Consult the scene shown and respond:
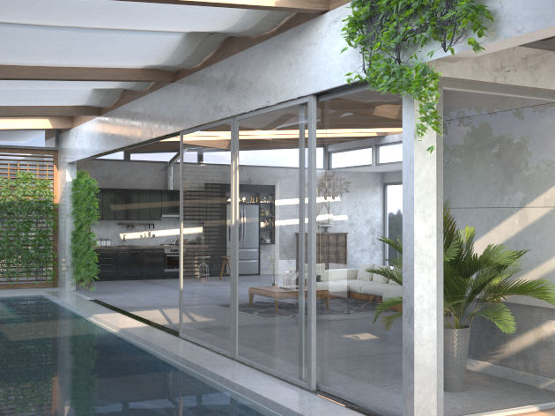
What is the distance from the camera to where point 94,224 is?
19946 mm

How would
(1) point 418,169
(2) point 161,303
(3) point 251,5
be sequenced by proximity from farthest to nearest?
(2) point 161,303
(3) point 251,5
(1) point 418,169

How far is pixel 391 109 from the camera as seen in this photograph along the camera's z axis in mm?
6187

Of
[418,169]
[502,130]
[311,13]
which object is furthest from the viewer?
[311,13]

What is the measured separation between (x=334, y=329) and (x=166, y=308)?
7140 mm

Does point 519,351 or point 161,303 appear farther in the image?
point 161,303

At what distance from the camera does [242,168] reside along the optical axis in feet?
28.3

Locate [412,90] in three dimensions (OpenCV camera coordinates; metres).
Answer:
(0.98, -0.85, 5.66)

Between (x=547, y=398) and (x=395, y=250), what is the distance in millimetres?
1849

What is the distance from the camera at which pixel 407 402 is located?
5797 mm

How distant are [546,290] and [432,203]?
142cm

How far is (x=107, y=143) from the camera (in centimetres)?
1396

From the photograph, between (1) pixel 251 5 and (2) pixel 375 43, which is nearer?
(2) pixel 375 43

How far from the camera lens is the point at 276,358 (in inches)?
308

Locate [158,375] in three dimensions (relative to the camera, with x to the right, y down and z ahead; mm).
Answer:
(-1246, 1757, 8206)

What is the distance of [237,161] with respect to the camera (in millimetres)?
8755

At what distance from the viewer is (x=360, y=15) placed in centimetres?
635

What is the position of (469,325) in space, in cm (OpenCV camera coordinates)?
(150, 92, 603)

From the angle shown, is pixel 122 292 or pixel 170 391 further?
pixel 122 292

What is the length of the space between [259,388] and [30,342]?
437 cm

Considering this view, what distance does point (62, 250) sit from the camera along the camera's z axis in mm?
17373

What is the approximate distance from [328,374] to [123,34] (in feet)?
14.1

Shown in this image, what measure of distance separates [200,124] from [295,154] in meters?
2.60
